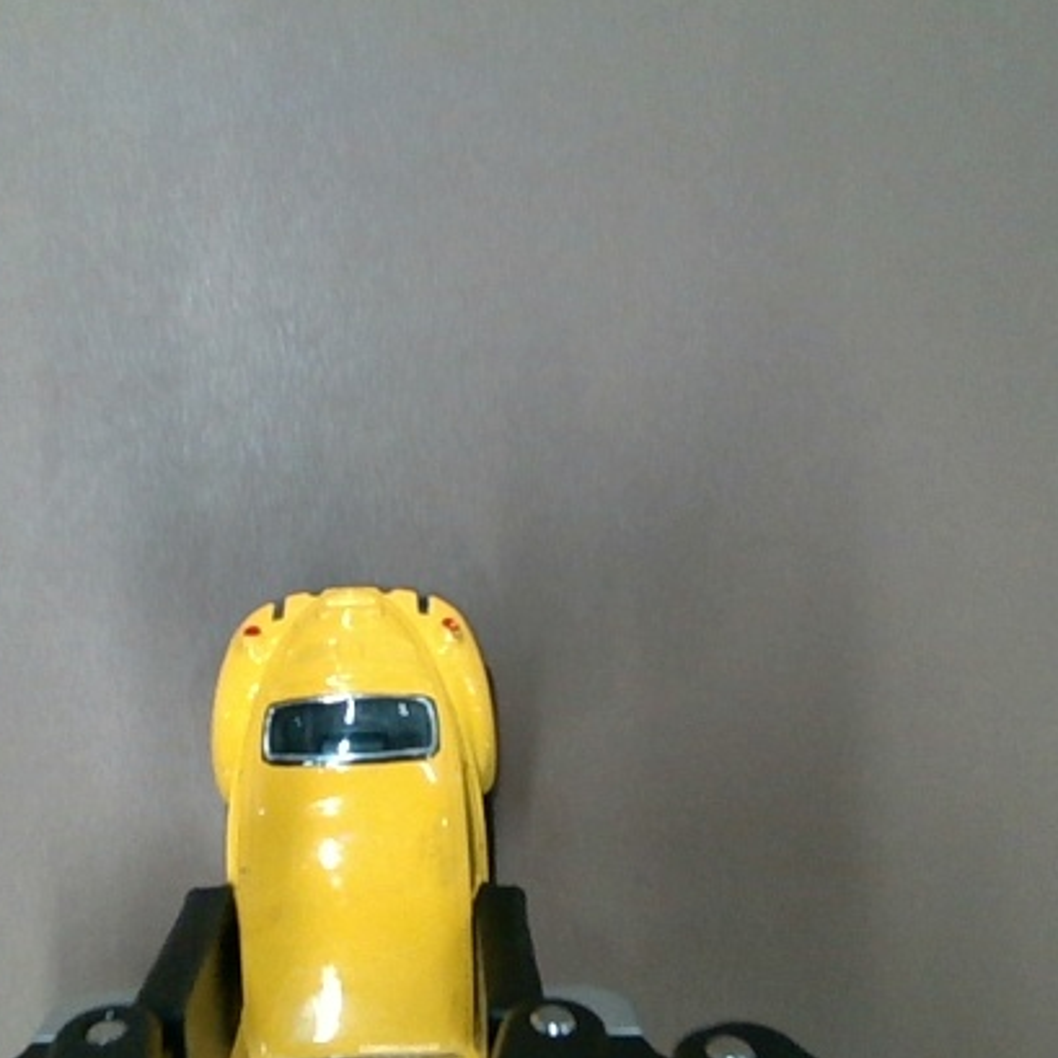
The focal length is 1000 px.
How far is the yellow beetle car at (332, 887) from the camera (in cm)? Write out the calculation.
Physical size ≈ 3.6 cm
Edges: (234, 887), (477, 887)
Size in the image = 477 − 234 = 243 px
Distance from the camera = focal length × physical size / size in the image = 1000 × 3.6 / 243 = 14.8 cm
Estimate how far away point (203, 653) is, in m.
0.183
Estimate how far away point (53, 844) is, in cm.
18.2
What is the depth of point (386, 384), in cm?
18.4
